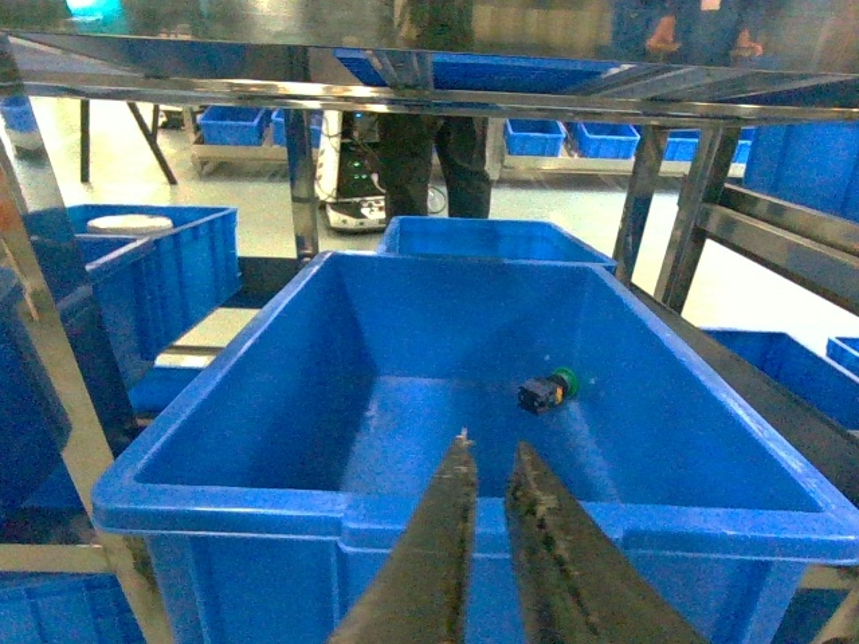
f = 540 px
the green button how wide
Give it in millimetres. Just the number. 41
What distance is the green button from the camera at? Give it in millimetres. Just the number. 651
